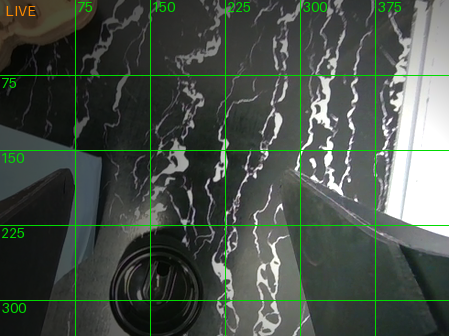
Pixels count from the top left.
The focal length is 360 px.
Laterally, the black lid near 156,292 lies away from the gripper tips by 22 millimetres to the left.
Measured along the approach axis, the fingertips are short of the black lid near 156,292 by 23 millimetres.
